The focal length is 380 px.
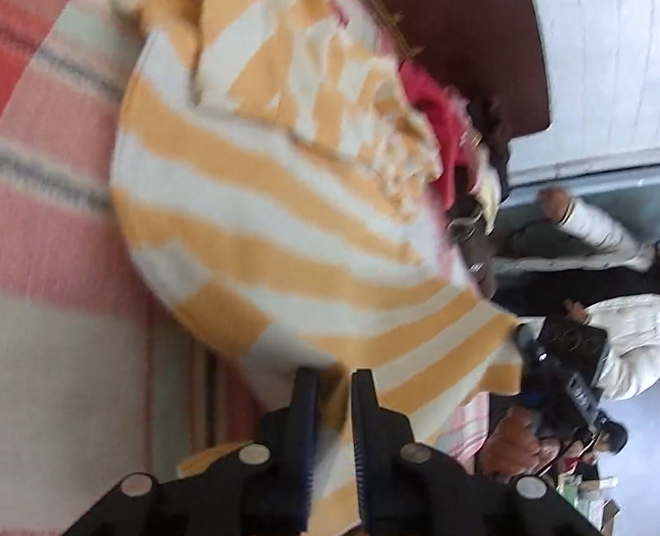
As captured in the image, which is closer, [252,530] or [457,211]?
[252,530]

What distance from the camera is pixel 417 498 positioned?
0.234 feet

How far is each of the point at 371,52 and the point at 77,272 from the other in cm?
40.4

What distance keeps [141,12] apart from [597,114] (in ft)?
2.895

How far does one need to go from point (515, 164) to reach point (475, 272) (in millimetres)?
390

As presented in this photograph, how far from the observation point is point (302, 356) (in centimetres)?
12.9

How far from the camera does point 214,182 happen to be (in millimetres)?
170

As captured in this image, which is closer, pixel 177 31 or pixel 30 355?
pixel 30 355

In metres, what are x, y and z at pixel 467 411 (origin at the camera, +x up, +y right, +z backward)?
(-0.225, 0.218, -0.544)

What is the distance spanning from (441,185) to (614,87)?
1.660 ft

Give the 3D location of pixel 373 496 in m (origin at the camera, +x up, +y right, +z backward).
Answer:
(-0.050, 0.010, -0.073)

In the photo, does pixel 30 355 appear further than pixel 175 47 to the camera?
No

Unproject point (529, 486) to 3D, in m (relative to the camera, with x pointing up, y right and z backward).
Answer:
(-0.047, 0.044, -0.065)

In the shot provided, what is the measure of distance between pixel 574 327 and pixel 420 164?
243 millimetres

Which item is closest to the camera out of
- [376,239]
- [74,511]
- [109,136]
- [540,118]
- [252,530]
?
[252,530]

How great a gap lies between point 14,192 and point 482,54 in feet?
2.117

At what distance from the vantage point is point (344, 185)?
282 millimetres

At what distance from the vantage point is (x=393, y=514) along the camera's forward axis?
6.7cm

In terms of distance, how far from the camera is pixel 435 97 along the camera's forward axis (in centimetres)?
46.8

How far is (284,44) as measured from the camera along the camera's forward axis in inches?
7.92

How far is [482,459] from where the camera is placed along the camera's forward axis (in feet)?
1.053

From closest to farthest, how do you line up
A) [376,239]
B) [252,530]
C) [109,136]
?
[252,530], [109,136], [376,239]

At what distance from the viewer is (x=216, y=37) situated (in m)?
0.159
